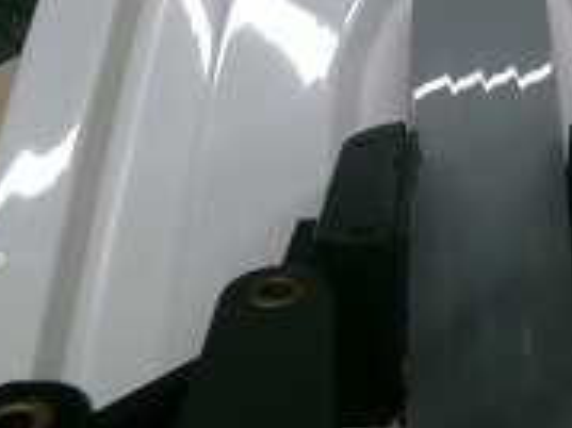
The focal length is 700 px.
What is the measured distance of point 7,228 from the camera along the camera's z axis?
0.375 ft

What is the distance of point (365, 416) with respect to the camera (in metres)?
0.08

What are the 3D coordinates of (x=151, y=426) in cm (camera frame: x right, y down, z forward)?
(-1.2, 1.9, 7.0)

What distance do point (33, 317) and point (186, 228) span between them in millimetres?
25

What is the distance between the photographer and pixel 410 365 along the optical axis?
89 millimetres

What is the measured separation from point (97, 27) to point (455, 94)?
0.225 ft

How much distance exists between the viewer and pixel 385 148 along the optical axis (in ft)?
0.30

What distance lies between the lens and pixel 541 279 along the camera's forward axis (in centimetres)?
9.0

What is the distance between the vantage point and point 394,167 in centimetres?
8.8

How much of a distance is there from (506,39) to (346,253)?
5.2cm

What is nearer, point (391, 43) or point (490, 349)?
point (490, 349)

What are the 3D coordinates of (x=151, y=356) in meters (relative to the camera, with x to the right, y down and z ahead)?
(-0.019, 0.020, 0.109)

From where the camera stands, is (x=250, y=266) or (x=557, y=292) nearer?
(x=557, y=292)

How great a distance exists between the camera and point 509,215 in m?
0.09

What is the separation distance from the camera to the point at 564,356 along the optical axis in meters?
0.09

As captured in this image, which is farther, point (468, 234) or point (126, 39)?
point (126, 39)

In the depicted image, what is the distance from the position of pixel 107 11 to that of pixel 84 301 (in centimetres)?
5.4
